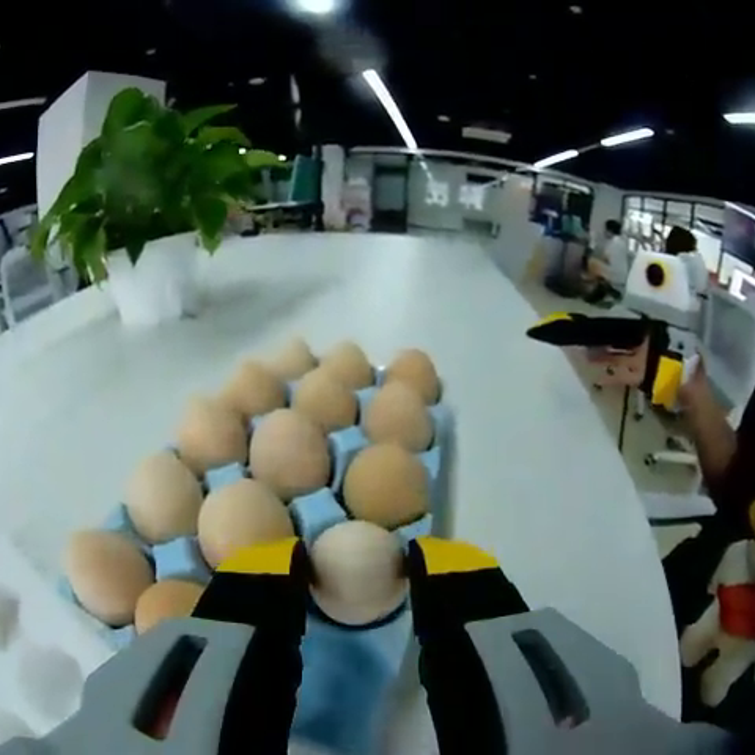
(1) Which way should the camera turn, right or left, for the potted plant to leave the frame before whatever is at the centre of the current view does?
Solution: right
(2) Would turning the camera left swing it toward or away from the potted plant?
Solution: toward
